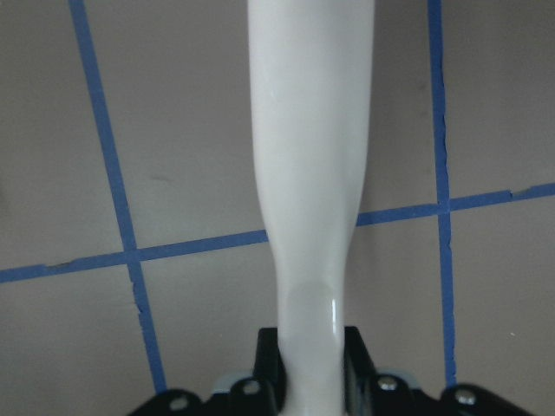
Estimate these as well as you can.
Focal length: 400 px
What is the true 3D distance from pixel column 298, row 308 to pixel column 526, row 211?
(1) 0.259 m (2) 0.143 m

1

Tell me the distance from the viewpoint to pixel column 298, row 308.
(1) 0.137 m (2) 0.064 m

1

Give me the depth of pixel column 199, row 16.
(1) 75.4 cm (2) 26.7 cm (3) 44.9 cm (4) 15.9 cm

2

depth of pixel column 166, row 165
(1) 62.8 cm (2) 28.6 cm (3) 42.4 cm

2

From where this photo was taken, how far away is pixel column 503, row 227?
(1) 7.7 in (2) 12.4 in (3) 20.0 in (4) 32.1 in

2

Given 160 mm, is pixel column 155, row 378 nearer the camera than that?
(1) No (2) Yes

1

